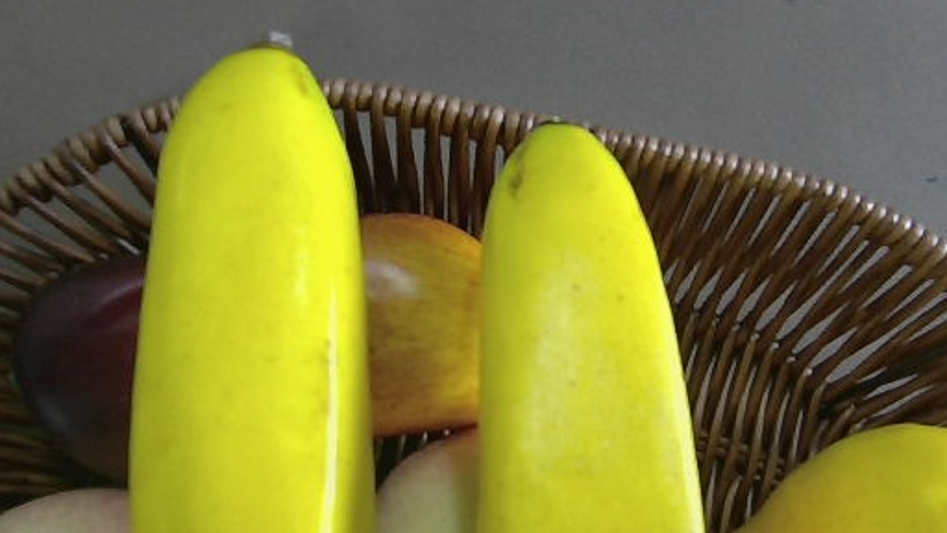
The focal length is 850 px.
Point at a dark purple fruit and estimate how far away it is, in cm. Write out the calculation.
Pixel: (80, 328)
Edge pixels: (66, 451), (82, 267)
Apparent span = √((82 − 66)² + (451 − 267)²) = 185 px
Actual span ≈ 4.1 cm
Distance = focal length × actual span / apparent span = 850 × 4.1 / 185 = 18.8 cm
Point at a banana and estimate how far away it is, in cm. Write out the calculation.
Pixel: (252, 458)
Edge pixels: (134, 416), (368, 410)
Apparent span = √((368 − 134)² + (416 − 410)²) = 234 px
Actual span ≈ 3.9 cm
Distance = focal length × actual span / apparent span = 850 × 3.9 / 234 = 14.2 cm
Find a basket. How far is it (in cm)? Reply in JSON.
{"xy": [831, 319], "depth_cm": 22.2}
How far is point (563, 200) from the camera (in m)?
0.137
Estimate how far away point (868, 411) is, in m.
0.229
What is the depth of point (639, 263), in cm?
13.2
